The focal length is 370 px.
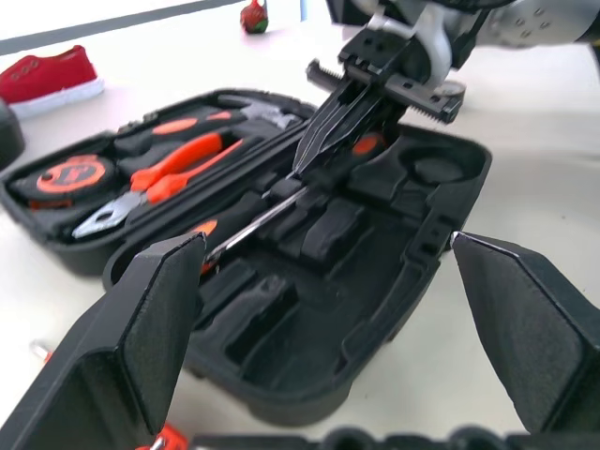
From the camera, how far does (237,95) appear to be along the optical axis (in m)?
0.39

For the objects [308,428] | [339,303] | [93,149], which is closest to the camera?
[308,428]

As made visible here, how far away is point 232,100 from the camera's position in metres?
0.38

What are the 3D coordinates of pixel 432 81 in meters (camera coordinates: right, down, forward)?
(0.090, -0.097, 0.245)

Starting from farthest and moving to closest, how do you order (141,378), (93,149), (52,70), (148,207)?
(52,70)
(93,149)
(148,207)
(141,378)

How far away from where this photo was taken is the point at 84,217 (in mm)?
236

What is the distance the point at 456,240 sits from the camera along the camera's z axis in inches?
3.91

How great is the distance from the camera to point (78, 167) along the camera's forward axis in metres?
0.28

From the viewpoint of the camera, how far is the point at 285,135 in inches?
11.94

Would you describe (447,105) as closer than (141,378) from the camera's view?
No

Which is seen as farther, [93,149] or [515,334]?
[93,149]

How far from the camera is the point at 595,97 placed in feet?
1.32

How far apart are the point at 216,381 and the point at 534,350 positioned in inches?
4.34

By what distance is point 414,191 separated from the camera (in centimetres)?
25.0

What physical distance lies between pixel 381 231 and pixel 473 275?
0.14 meters

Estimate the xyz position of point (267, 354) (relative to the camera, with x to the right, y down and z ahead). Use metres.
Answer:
(-0.013, 0.057, 0.167)

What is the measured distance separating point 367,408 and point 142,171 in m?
0.21

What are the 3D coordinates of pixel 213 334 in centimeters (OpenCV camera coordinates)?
(-3.5, 4.5, 15.7)

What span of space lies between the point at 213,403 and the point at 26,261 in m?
0.17

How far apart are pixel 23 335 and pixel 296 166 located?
0.579 ft

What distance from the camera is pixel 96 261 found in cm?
21.0

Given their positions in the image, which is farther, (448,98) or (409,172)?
(409,172)

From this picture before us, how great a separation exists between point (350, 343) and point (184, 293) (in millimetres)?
86
